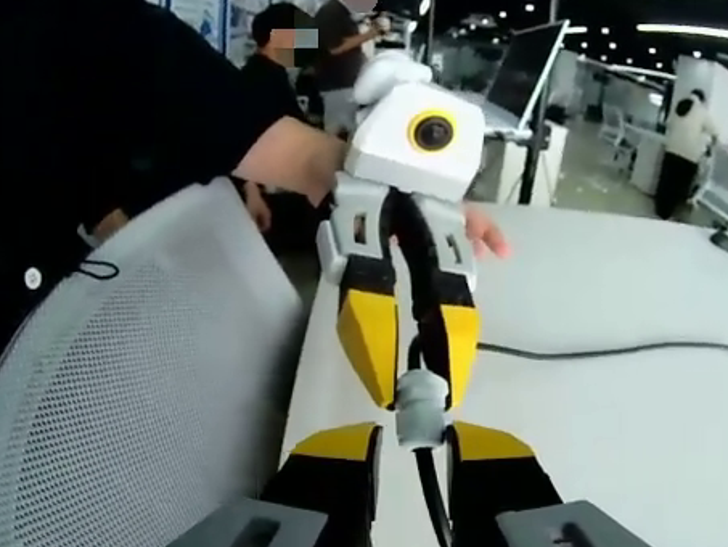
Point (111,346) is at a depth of 0.184 m.
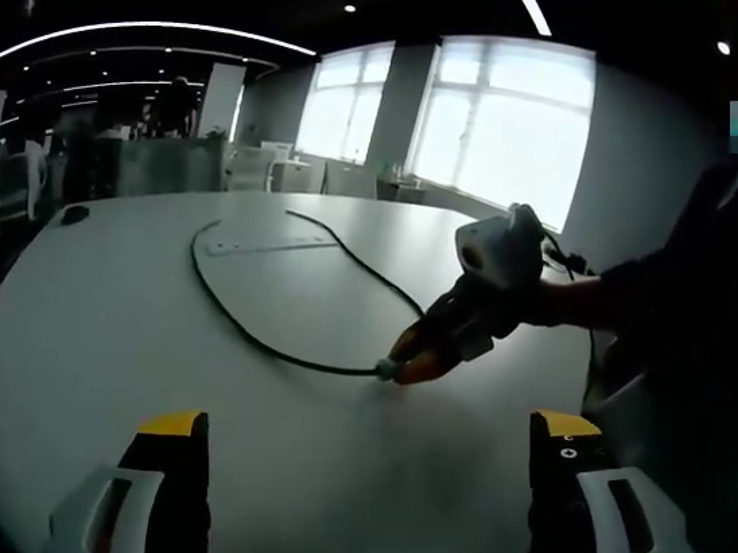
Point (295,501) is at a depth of 0.142 m.
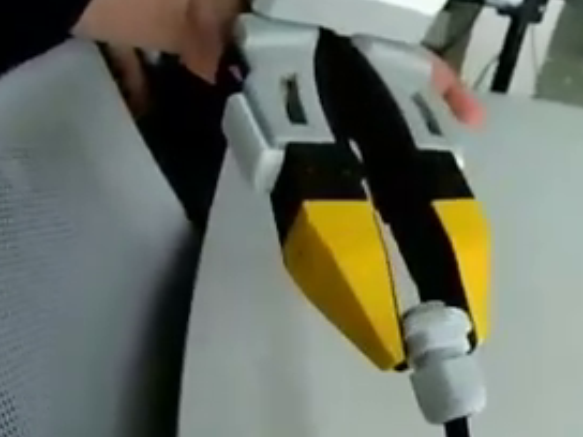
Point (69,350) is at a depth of 0.230 m.
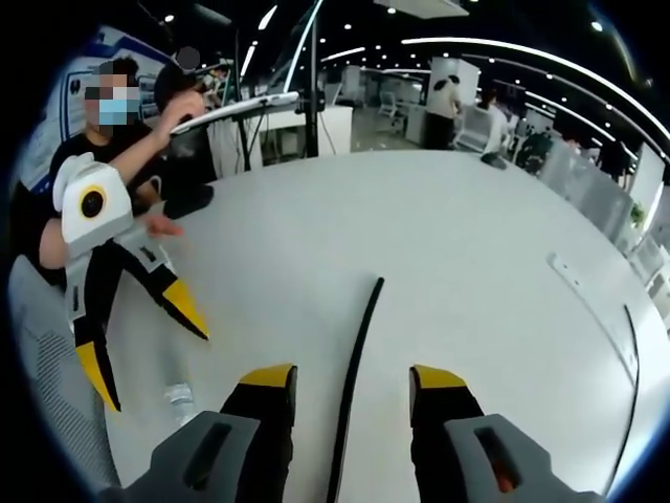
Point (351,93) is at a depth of 3.675 m.
